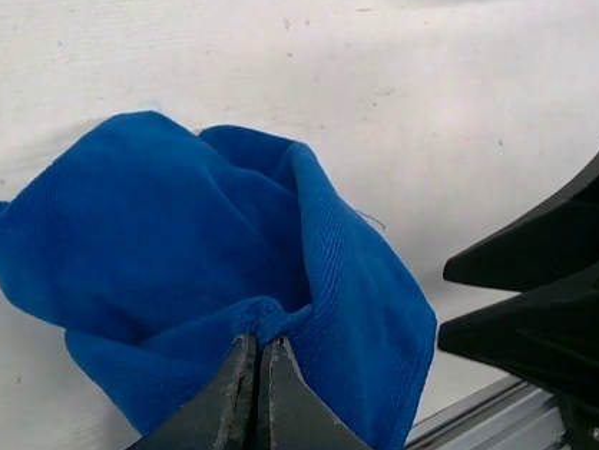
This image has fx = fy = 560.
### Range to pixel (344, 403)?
16.5 cm

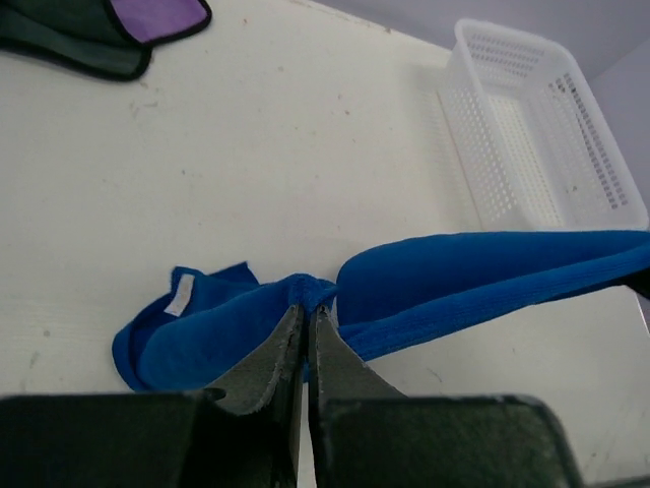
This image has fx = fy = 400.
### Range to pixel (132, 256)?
37.9 cm

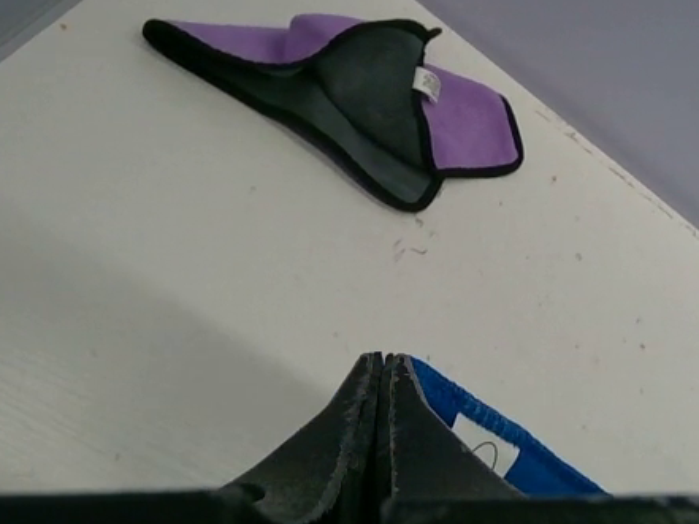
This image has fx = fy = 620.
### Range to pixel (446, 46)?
62.9 cm

